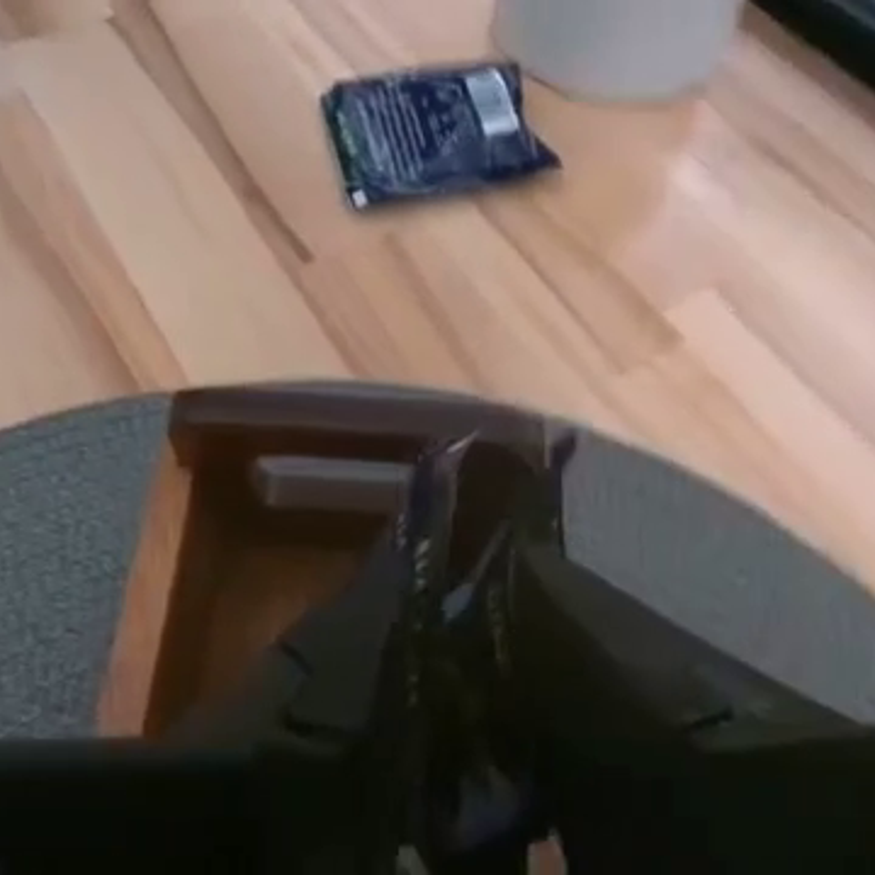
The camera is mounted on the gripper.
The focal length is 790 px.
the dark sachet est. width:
0.06 meters.
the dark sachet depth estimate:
0.27 meters.
